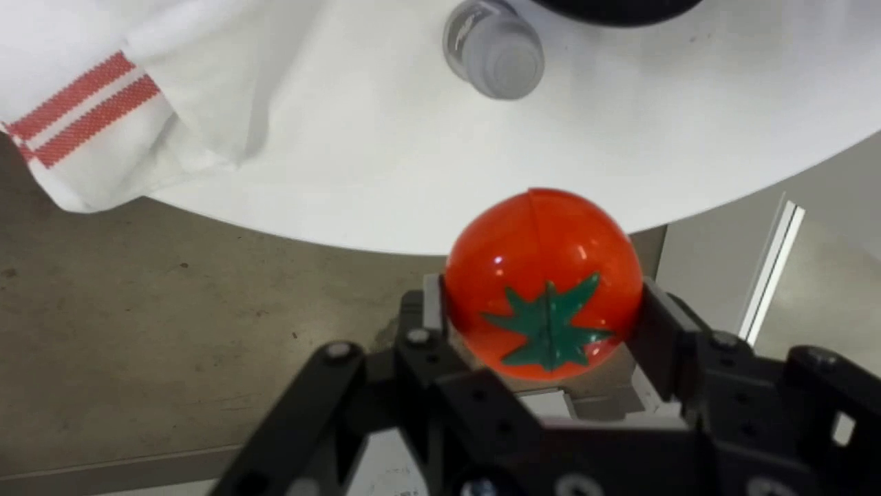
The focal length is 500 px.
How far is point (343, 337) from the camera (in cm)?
138.7
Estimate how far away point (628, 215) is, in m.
0.368
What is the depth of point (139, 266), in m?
1.170
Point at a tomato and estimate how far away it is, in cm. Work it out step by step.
Position in the image: (533, 235)
Endpoints: (461, 335), (627, 238)
Size in the image = √((627 − 461)² + (335 − 238)²) = 192 px
Actual size ≈ 5.6 cm
Depth = focal length × actual size / size in the image = 500 × 5.6 / 192 = 14.6 cm
